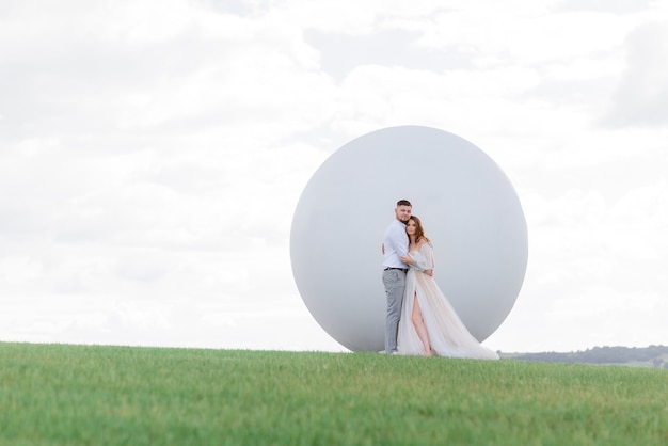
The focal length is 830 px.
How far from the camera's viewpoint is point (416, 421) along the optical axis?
275 inches

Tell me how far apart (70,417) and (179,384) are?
207cm

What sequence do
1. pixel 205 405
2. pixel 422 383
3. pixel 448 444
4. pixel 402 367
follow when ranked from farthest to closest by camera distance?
pixel 402 367, pixel 422 383, pixel 205 405, pixel 448 444

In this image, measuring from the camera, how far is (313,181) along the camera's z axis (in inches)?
717

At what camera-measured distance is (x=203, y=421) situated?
6684 millimetres

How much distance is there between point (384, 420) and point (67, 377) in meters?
4.12

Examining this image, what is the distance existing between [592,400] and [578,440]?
2748 millimetres

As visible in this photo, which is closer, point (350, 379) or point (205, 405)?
point (205, 405)

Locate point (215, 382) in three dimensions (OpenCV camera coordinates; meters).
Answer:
(-1.29, 1.73, 9.07)

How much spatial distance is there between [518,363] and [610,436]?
25.0ft

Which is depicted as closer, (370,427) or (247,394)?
(370,427)

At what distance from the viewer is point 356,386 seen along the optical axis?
360 inches

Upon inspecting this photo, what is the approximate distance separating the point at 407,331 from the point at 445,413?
7.88 m

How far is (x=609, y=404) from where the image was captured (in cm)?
902

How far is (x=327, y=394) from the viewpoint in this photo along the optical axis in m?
8.30

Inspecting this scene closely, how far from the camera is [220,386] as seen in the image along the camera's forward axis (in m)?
8.68

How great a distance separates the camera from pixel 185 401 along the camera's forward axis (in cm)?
768

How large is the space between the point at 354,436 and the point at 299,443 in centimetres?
45

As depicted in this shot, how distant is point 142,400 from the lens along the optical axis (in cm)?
773

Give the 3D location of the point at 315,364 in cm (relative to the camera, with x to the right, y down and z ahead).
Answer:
(-26, 197, 1160)

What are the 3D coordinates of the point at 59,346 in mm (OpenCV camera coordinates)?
(-4805, 2155, 14594)

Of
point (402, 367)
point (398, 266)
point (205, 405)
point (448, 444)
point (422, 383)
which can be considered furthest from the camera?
point (398, 266)

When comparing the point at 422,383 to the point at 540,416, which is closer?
the point at 540,416
